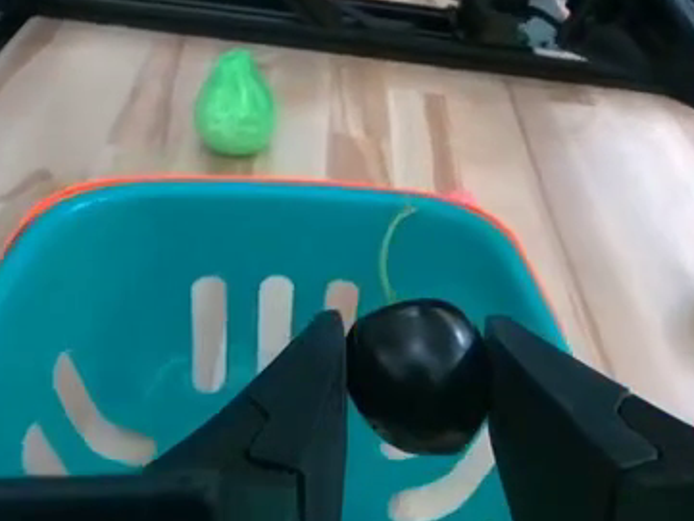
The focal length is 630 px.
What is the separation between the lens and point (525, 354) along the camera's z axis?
0.09 meters

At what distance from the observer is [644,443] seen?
0.06 metres

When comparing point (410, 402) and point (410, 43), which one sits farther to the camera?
point (410, 43)

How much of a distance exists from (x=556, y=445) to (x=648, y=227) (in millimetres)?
357

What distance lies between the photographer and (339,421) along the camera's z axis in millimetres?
81

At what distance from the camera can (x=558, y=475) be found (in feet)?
0.24

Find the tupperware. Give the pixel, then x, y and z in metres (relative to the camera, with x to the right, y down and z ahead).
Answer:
[183,370], at (-0.068, 0.046, 0.267)

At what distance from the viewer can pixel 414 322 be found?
3.96 inches

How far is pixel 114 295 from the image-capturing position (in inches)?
9.08

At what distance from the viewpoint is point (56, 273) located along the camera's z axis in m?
0.20

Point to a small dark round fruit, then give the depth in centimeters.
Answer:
[414,370], 9.7 centimeters

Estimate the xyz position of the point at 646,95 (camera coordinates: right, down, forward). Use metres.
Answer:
(0.256, -0.141, 0.517)

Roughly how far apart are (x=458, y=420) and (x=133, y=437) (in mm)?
185

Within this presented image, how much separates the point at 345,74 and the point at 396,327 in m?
0.41

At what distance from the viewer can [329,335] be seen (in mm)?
94

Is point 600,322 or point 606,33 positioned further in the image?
point 600,322

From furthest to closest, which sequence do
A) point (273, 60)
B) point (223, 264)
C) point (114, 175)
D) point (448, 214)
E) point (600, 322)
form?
point (273, 60) > point (114, 175) > point (600, 322) > point (223, 264) > point (448, 214)

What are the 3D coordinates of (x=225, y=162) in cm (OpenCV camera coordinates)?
(-7.3, -6.0, 38.3)

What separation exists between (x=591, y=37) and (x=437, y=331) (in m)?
0.21
